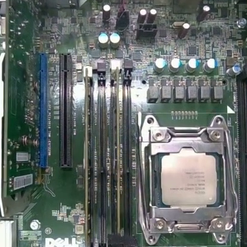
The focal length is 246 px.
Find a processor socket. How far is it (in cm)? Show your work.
Location: (187, 179)
Opposite edges: (188, 148), (188, 207)
Apparent span = 207 − 148 = 59 px
Physical span ≈ 4.5 cm
Distance from the camera = focal length × physical span / apparent span = 246 × 4.5 / 59 = 18.8 cm
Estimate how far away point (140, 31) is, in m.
0.192
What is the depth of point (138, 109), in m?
0.199
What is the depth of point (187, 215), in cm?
19.0
